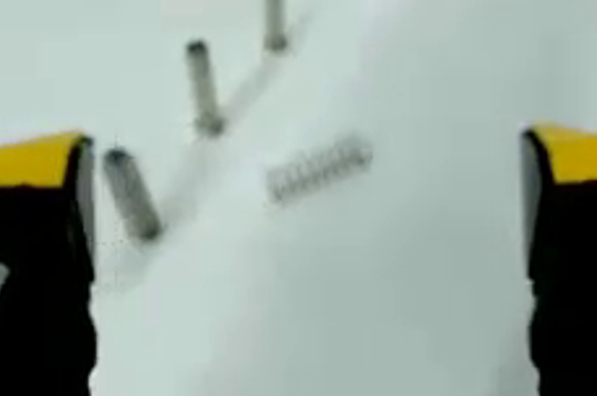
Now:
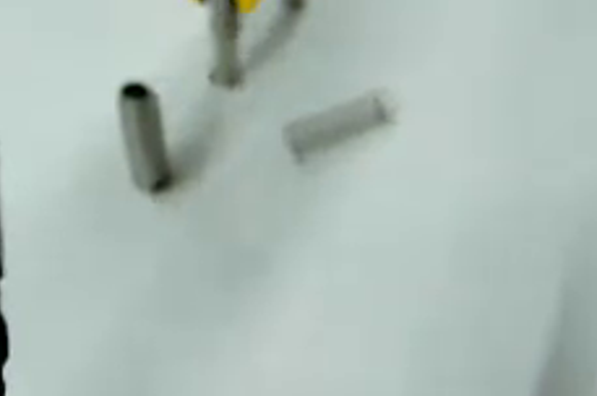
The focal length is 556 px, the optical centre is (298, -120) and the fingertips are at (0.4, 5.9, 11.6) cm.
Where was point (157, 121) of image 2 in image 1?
[138, 180]
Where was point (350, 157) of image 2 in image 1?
[328, 204]
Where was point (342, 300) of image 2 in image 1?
[318, 342]
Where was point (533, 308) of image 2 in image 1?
[500, 348]
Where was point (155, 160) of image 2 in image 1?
[142, 211]
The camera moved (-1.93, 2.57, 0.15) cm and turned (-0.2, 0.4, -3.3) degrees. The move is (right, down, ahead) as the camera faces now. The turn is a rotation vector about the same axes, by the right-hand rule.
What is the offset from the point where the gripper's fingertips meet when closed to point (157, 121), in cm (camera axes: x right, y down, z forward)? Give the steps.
Match in image 1: (138, 180)
Lens distortion: too large to triangulate
Estimated depth ≈ 18.9 cm
Right of the camera ≈ -5.3 cm
Down from the camera ≈ 9.0 cm
Offset = (right, down, depth) − fingertips = (-5.3, 9.0, 18.9) − (0.4, 5.9, 11.6) = (-5.7, 3.1, 7.3) cm
Between the fingers? no
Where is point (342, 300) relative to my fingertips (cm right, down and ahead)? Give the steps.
Match in image 1: (318, 342)
Lens distortion: too large to triangulate
Estimated depth ≈ 16.0 cm
Right of the camera ≈ 1.6 cm
Down from the camera ≈ 15.4 cm
Offset = (right, down, depth) − fingertips = (1.6, 15.4, 16.0) − (0.4, 5.9, 11.6) = (1.2, 9.5, 4.4) cm
Between the fingers? no
